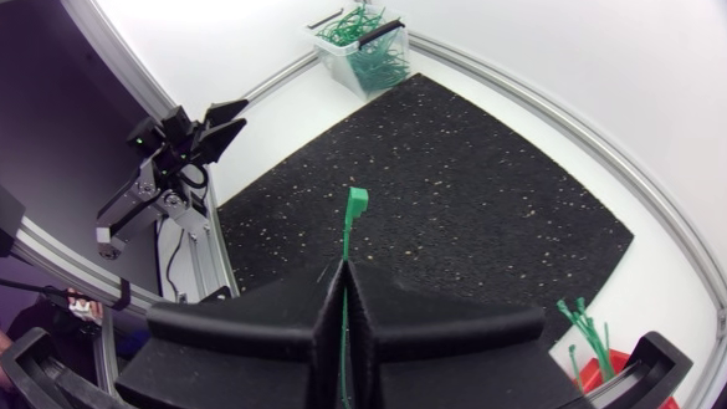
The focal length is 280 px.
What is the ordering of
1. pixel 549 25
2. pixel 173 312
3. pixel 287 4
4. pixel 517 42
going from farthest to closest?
1. pixel 287 4
2. pixel 517 42
3. pixel 549 25
4. pixel 173 312

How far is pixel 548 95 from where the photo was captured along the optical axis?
18.08 inches

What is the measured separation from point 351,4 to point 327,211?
1.945 feet

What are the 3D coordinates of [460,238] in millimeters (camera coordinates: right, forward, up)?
(146, 408, -52)

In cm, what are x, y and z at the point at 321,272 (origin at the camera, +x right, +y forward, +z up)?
(-1.2, 8.2, -2.0)

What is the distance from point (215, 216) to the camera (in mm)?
573

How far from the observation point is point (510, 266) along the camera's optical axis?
36.1cm

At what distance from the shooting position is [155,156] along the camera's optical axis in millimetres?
381

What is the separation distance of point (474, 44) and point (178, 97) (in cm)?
85.4

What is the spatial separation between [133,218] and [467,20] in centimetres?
82.0

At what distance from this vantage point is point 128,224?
1.303 feet

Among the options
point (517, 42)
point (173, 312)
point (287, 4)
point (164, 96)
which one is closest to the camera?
point (173, 312)

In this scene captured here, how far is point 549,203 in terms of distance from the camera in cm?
38.4

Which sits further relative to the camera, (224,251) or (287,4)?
(287,4)

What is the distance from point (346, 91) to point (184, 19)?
0.527m

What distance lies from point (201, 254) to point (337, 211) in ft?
0.989

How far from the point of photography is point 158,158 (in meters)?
0.393

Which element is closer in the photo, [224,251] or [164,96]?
[224,251]

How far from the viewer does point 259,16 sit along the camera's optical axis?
0.666 metres

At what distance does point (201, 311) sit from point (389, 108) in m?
0.607

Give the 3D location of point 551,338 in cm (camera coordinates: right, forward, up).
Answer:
(25.5, 28.9, -18.4)

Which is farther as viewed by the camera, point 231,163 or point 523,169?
point 231,163

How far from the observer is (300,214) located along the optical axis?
1.698 feet
